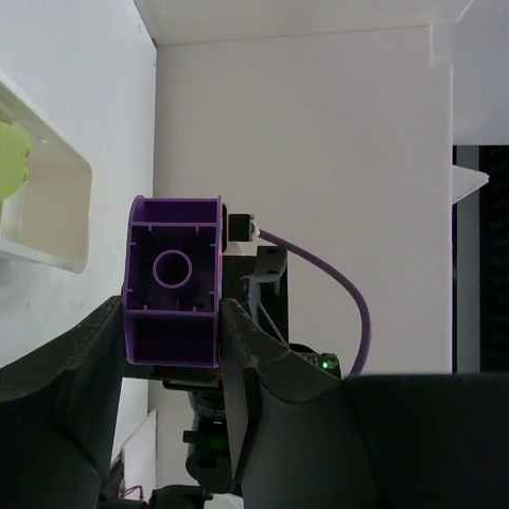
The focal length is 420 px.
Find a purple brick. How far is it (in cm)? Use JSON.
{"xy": [173, 273], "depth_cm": 14.6}
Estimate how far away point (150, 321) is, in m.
0.140
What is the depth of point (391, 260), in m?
0.738
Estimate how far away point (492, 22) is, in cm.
75.2
